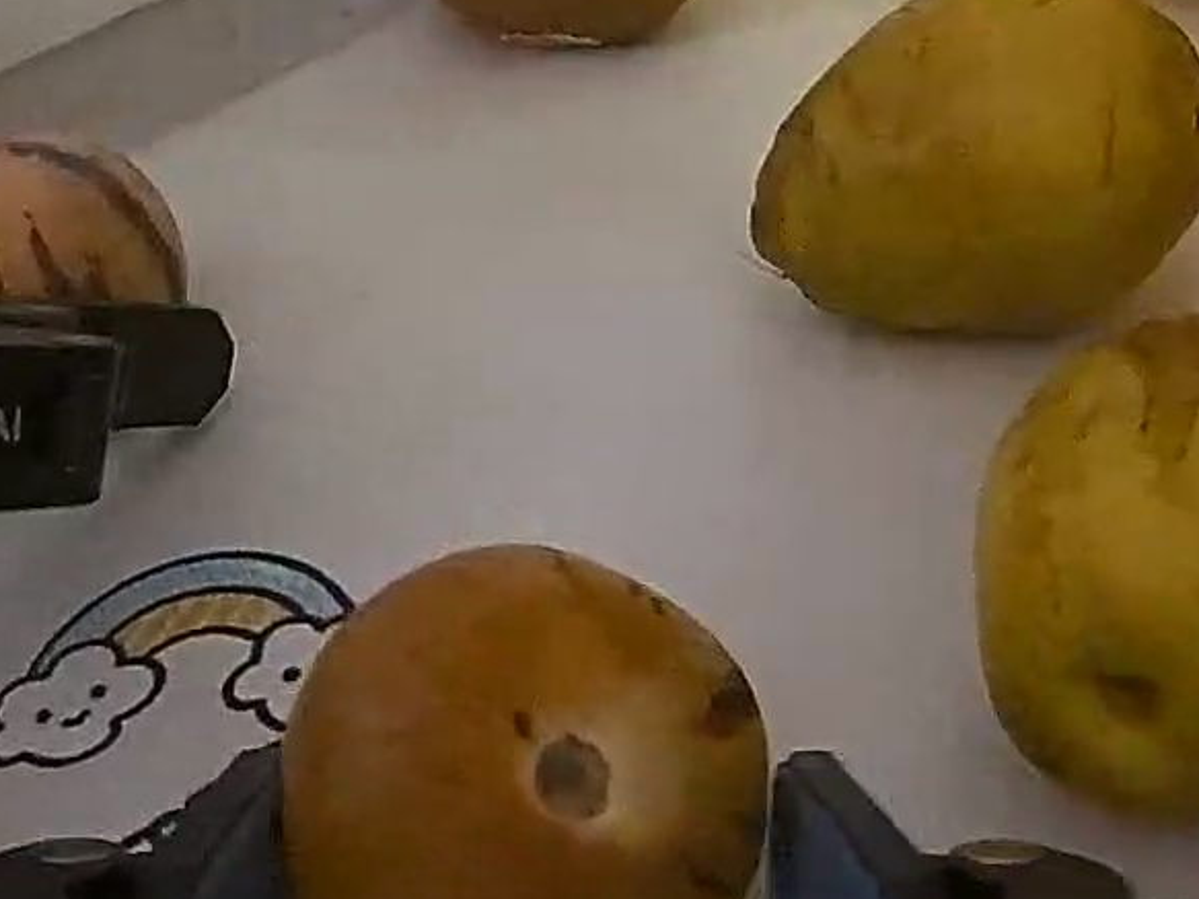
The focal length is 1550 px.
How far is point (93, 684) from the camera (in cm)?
20.4
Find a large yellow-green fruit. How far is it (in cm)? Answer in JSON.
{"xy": [990, 155], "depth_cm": 20.3}
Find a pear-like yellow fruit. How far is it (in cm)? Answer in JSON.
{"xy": [1195, 566], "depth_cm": 13.4}
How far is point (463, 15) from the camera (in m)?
0.325
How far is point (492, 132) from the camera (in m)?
0.302
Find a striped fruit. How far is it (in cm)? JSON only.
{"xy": [33, 231], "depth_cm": 22.7}
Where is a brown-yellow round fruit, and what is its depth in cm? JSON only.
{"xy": [527, 797], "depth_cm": 12.1}
